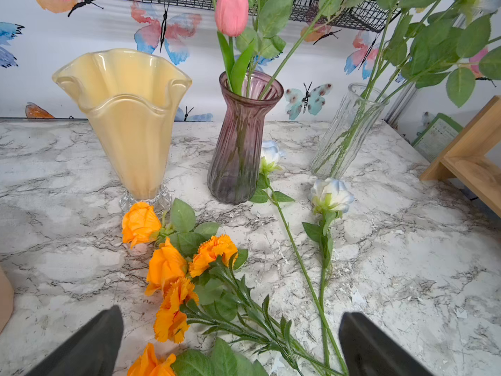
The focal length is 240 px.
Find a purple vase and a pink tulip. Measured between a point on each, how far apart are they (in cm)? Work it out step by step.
Purple vase: pixel (235, 164), depth ~ 41.1 cm
Pink tulip: pixel (232, 0), depth ~ 25.2 cm
Offset in the image plane ~ 15.0 cm
Depth offset = 41.1 - 25.2 = 15.9 cm
Straight-line distance = sqrt(offset in the image plane**2 + depth offset**2) = sqrt(15.0**2 + 15.9**2) = 21.9 cm
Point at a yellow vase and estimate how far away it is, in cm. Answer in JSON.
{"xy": [125, 86], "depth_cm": 33.7}
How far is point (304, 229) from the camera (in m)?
0.459
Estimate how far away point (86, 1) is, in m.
0.443
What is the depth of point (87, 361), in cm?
7.7
